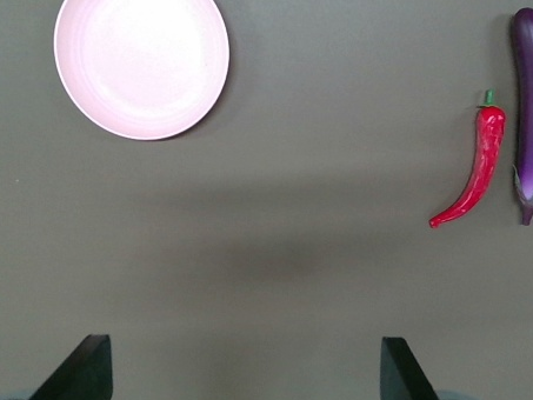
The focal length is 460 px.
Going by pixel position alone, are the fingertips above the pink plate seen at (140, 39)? no
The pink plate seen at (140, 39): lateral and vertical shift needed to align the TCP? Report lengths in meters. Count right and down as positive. -0.147, -0.185
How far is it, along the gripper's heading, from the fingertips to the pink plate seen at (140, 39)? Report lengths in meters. 0.375
